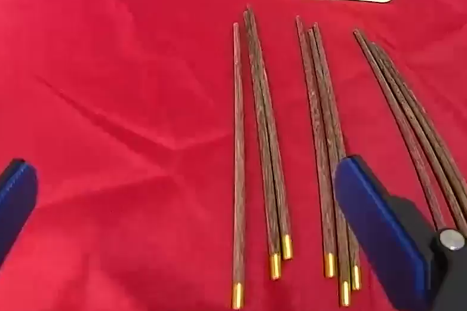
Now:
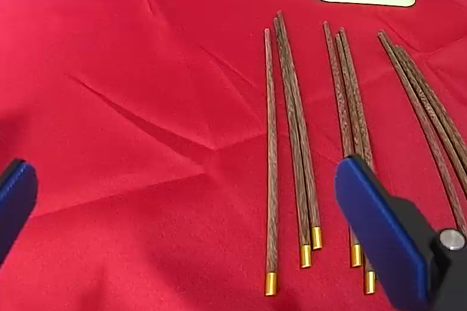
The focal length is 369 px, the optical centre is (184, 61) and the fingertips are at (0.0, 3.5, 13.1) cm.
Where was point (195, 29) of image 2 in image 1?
[160, 24]
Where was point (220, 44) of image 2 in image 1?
[185, 39]
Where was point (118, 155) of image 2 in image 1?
[77, 156]
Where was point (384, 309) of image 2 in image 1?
out of view
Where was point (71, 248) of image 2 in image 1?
[31, 252]
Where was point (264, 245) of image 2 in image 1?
[229, 253]
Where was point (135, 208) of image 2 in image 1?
[95, 212]
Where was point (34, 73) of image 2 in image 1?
out of view
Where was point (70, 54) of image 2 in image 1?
[31, 49]
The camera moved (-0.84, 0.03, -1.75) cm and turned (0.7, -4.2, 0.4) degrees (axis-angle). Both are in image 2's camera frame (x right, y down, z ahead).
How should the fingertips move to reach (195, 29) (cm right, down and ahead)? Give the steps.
In image 1: (160, 24)
Lens distortion: small
Without the rotation = (160, 24) rotated by (-0.7, 4.2, -0.4) degrees = (187, 29)
Shift in x = 187 - 195 = -8 px, too small to triangulate
Depth by eye ≈ 37.9 cm
Right of the camera = (x - centre x) * depth / focal length = (195 - 184) * 37.9 / 369 = 1.1 cm
Down from the camera = (y - centre y) * depth / focal length = (29 - 61) * 37.9 / 369 = -3.3 cm
Offset = (right, down, depth) - fingertips = (1.1, -3.3, 37.9) - (0.0, 3.5, 13.1) = (1.1, -6.8, 24.8) cm
Between the fingers? no
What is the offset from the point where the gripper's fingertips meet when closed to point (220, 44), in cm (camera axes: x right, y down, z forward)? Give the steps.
In image 1: (185, 39)
Lens distortion: small
Without the rotation = (185, 39) rotated by (-0.7, 4.2, -0.4) degrees = (212, 43)
Shift in x = 212 - 220 = -8 px, too small to triangulate
Depth by eye ≈ 36.0 cm
Right of the camera = (x - centre x) * depth / focal length = (220 - 184) * 36.0 / 369 = 3.5 cm
Down from the camera = (y - centre y) * depth / focal length = (44 - 61) * 36.0 / 369 = -1.7 cm
Offset = (right, down, depth) - fingertips = (3.5, -1.7, 36.0) - (0.0, 3.5, 13.1) = (3.5, -5.2, 22.9) cm
Between the fingers? no
